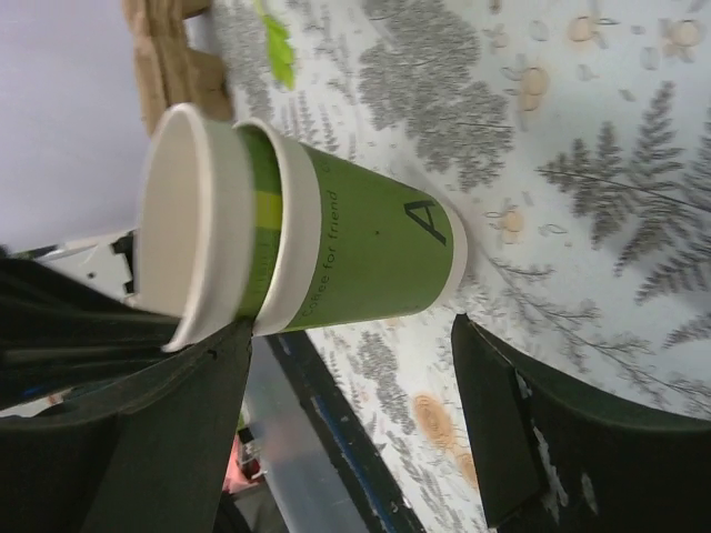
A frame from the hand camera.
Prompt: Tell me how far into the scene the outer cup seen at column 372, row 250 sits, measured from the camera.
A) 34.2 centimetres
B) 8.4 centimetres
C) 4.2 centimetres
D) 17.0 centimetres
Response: D)

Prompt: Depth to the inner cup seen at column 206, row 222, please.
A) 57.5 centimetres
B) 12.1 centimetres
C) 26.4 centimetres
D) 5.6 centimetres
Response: B)

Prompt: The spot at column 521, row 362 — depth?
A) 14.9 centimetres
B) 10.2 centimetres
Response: B)

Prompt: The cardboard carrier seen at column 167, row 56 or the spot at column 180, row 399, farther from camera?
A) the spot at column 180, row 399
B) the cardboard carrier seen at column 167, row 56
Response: B)

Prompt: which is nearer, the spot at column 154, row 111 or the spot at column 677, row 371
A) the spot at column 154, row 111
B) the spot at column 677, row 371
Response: B)

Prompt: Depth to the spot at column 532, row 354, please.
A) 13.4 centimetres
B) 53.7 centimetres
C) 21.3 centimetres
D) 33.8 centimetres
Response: C)

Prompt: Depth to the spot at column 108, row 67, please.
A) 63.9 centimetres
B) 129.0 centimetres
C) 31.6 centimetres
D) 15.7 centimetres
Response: A)

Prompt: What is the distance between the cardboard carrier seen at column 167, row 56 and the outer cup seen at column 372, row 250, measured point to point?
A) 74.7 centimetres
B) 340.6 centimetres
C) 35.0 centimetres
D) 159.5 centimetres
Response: C)

